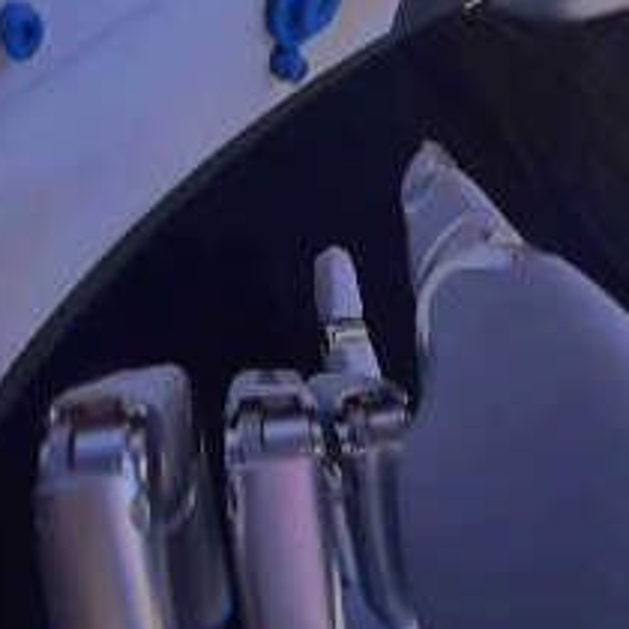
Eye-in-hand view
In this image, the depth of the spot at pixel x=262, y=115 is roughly 0.293 m.
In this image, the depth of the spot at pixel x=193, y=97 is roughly 0.222 m.
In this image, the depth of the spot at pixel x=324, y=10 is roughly 0.232 m.
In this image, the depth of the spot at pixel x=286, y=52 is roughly 0.249 m.
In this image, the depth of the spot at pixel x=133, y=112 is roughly 0.191 m.
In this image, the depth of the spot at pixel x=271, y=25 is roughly 0.224 m.
